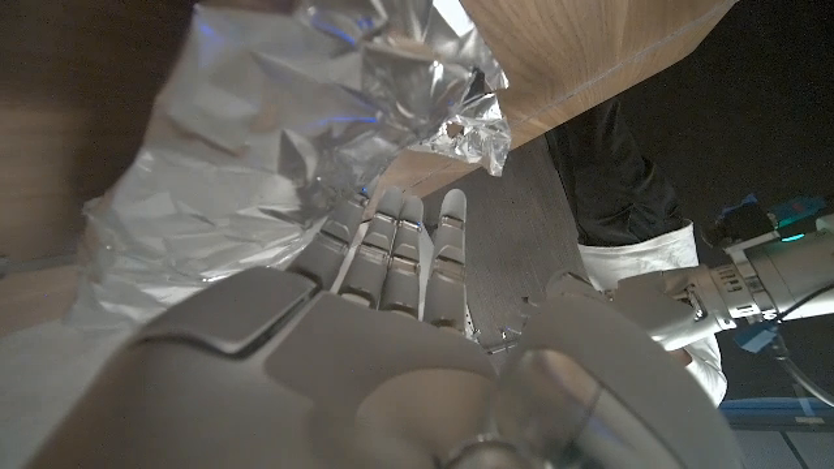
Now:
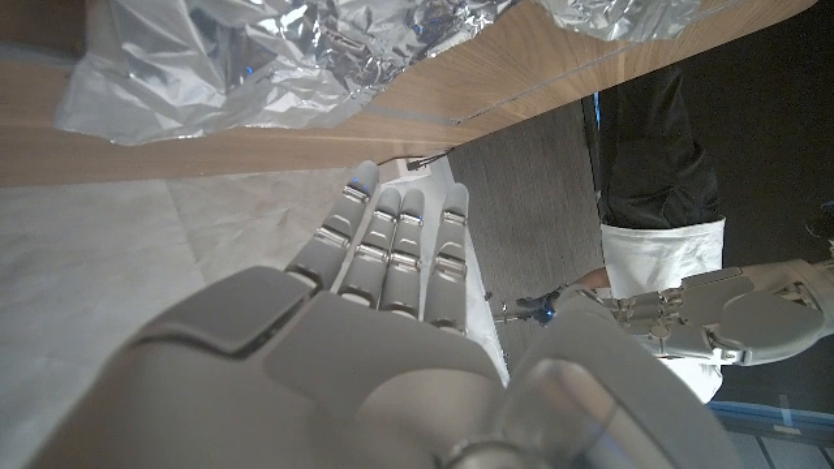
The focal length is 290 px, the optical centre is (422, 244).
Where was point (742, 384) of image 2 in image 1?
[751, 379]
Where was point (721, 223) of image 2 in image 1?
[688, 228]
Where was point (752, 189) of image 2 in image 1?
[715, 186]
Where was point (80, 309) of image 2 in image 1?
out of view
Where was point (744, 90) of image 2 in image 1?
[686, 98]
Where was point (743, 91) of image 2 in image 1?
[685, 100]
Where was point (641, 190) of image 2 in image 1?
[604, 211]
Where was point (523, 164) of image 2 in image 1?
[498, 193]
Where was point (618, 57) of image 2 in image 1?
[533, 122]
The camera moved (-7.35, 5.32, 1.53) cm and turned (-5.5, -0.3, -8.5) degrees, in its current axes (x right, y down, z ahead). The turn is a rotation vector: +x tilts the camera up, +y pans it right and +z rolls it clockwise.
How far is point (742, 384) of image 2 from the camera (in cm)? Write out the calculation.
In image 1: (751, 379)
Lens distortion: small, but non-square pixels can throw off triangulation
Depth by eye ≈ 143.6 cm
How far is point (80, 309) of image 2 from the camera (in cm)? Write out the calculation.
In image 1: out of view, so can't triangulate
Depth by eye ≈ 30.1 cm
